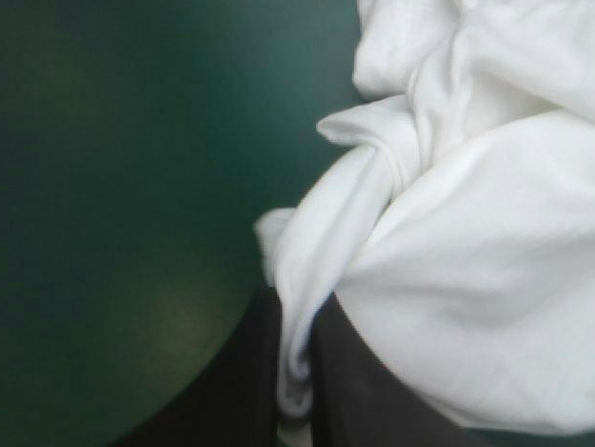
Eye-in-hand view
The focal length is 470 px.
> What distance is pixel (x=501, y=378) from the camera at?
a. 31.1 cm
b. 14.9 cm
b
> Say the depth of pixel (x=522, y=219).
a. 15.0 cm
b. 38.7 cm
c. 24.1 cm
a
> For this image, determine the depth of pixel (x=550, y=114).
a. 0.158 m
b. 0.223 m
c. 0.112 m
a
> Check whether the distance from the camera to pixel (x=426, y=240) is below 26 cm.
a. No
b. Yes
b
